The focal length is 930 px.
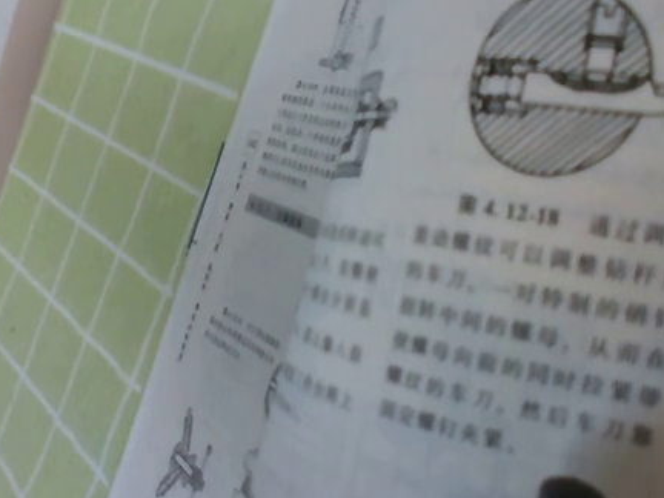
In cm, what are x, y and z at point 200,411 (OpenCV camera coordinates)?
(-4.2, 5.2, 29.4)

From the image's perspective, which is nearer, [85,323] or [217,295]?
[217,295]

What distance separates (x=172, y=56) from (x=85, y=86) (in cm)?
8.1

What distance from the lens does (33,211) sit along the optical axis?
18.36 inches

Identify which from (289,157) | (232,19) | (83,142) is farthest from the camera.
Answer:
(83,142)

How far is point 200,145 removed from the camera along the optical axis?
0.356 metres

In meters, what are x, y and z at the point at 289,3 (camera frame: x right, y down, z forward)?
(-0.014, -0.082, 0.321)

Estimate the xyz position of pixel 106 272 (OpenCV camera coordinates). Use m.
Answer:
(-0.094, 0.010, 0.392)

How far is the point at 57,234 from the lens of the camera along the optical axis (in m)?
0.439

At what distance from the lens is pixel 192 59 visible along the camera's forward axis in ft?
1.232

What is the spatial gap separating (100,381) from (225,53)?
5.45 inches

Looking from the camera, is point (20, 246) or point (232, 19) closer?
point (232, 19)

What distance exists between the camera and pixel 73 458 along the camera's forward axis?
0.377 meters

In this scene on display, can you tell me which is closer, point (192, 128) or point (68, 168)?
point (192, 128)

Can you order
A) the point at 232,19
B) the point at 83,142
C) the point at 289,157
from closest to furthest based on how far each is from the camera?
the point at 289,157
the point at 232,19
the point at 83,142

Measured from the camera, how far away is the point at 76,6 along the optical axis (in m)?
0.482

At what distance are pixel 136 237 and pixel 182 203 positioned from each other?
0.110 feet

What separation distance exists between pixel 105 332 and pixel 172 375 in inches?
2.86

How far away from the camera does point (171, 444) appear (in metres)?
0.306

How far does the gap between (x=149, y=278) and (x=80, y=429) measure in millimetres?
71

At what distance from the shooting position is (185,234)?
34.9 centimetres

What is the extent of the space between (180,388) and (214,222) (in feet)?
0.191

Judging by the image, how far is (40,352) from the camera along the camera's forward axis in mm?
423
